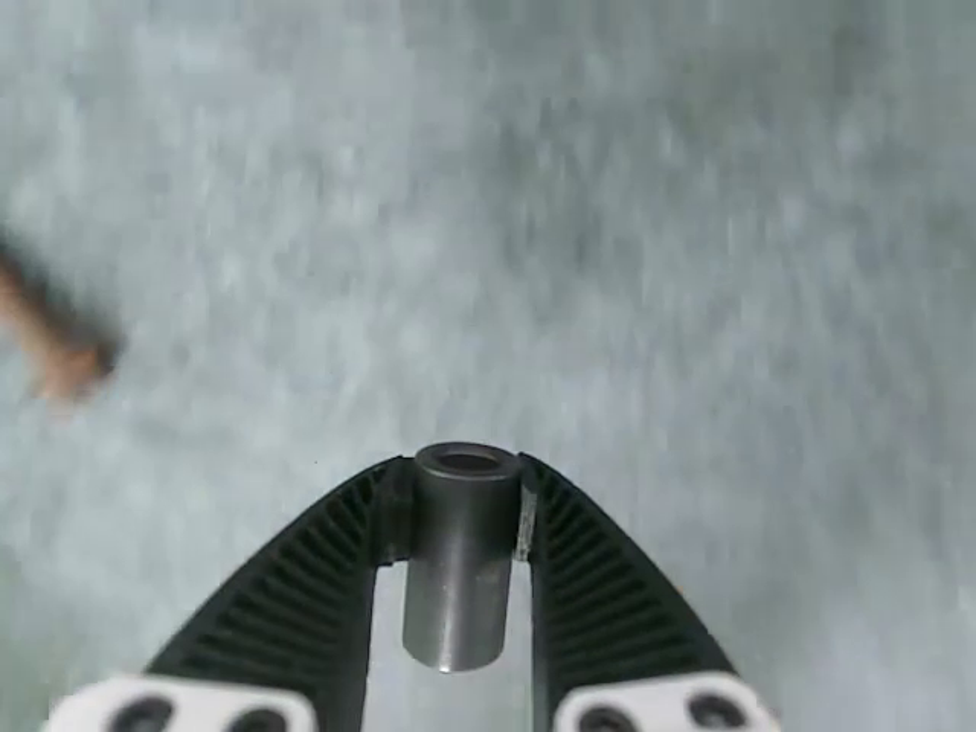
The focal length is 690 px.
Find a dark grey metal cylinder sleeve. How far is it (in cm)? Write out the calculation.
Position in the image: (459, 549)
Edge pixels: (456, 669), (471, 444)
Span in pixels = sqrt((471 - 456)^2 + (669 - 444)^2) = 225 px
Physical span ≈ 4.0 cm
Depth = focal length * physical span / span in pixels = 690 * 4.0 / 225 = 12.3 cm
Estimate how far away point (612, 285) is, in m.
0.165
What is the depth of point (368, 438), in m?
0.183
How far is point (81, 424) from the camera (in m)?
0.183
